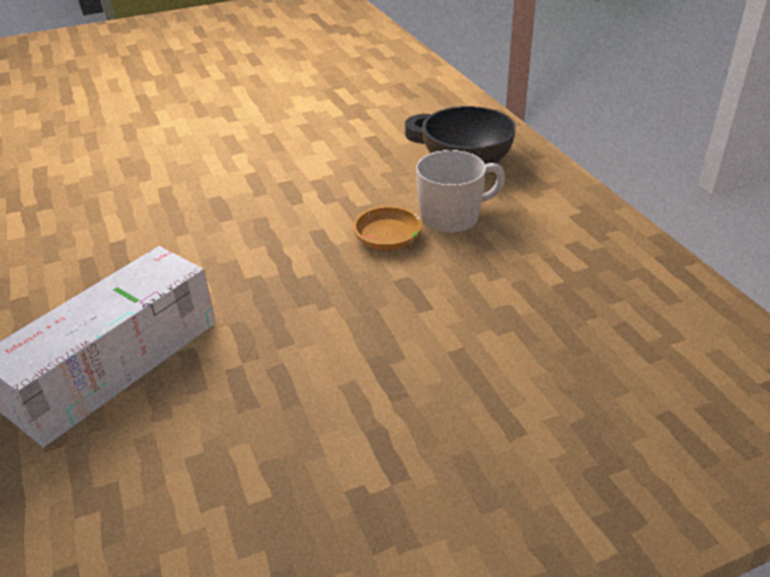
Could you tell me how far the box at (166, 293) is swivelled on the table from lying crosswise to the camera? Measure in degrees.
~53 degrees.
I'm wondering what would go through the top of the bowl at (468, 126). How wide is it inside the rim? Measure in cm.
~11.8 cm.
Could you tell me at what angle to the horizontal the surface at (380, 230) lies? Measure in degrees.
~0 degrees.
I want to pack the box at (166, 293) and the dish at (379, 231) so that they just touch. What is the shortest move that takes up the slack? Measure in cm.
~19.7 cm.
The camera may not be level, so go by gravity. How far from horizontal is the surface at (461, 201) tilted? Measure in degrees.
~87 degrees.
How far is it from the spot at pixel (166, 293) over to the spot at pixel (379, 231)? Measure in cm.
~29.0 cm.
